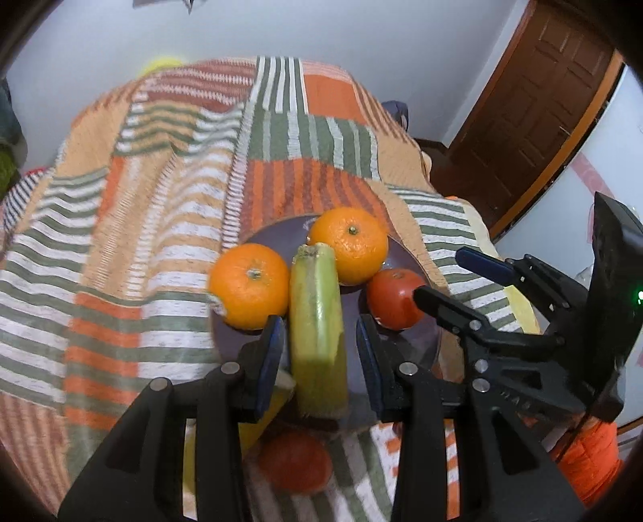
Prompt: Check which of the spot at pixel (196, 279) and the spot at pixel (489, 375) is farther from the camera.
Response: The spot at pixel (196, 279).

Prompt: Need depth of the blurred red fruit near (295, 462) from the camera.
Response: 4.1 inches.

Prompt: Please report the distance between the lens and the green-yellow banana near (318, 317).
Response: 5.8 inches.

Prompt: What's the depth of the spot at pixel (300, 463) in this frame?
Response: 4.1 inches.

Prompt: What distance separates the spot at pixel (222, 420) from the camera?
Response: 2.0 inches.

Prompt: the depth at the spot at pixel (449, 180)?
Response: 65.4 inches.

